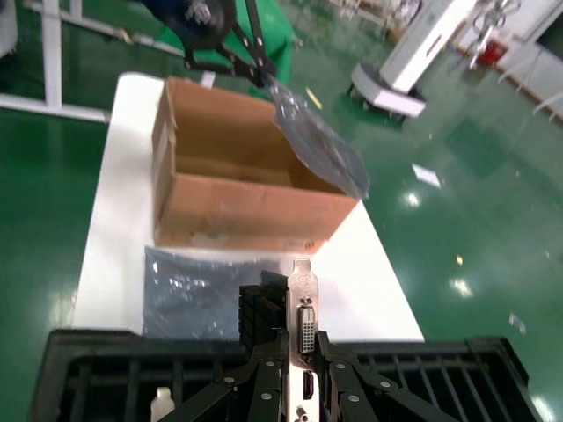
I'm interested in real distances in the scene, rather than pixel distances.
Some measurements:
straight-line distance the spot at x=435, y=49 to the spot at x=120, y=47:
2.45 m.
d_depth(the spot at x=76, y=251, the spot at x=11, y=299):
0.18 m.
camera-to-spot at x=435, y=49 distance:
2.88 m.
camera-to-spot at x=120, y=47 distance:
2.23 m.
the spot at x=207, y=217 → the spot at x=455, y=139 length:
3.89 m.
depth reading for the spot at x=207, y=217:
0.52 m.
the spot at x=455, y=139 z distance from camera:
3.75 m.
true distance the spot at x=524, y=295 to the spot at x=11, y=299:
2.73 m.
